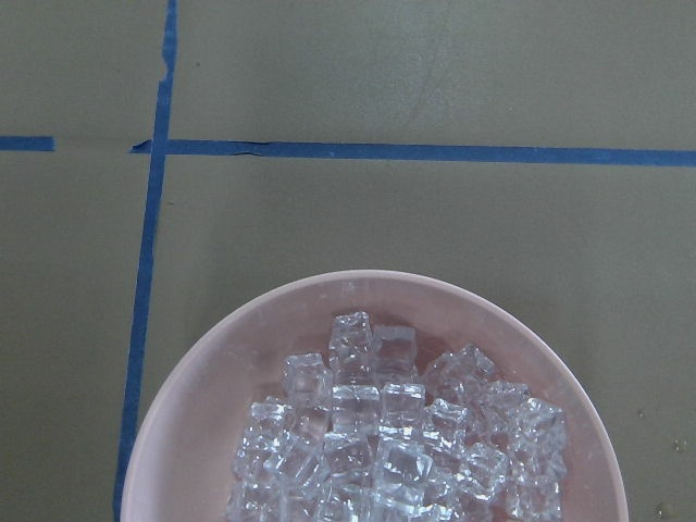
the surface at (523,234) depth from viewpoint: 313 mm
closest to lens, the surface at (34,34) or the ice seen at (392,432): the ice seen at (392,432)
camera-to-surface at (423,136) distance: 324 mm
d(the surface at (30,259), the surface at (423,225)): 255 mm
